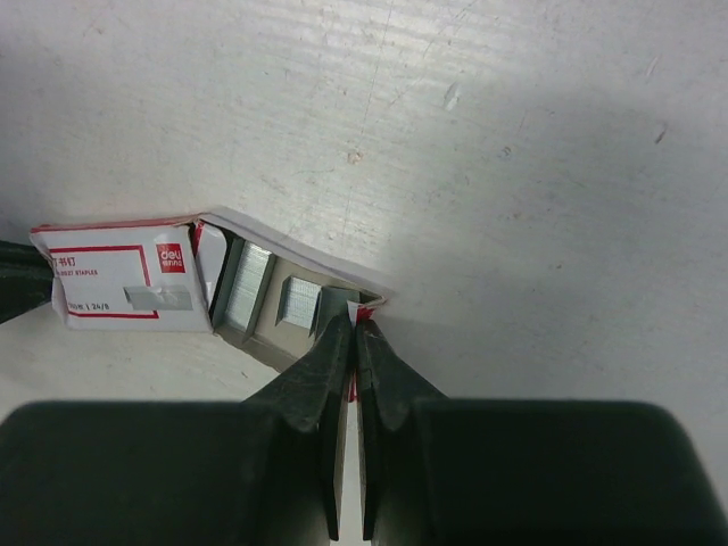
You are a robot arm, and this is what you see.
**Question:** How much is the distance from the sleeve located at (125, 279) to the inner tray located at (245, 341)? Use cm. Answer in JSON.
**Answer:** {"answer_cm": 4.7}

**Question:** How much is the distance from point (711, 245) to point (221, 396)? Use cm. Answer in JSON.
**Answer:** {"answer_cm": 16.9}

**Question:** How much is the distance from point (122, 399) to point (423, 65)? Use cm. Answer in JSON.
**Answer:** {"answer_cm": 17.6}

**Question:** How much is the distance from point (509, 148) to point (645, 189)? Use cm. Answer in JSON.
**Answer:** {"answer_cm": 3.7}

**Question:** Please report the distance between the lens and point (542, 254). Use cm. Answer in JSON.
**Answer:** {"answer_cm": 12.9}

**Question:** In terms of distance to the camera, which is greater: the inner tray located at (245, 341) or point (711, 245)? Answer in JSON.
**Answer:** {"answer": "inner tray located at (245, 341)"}

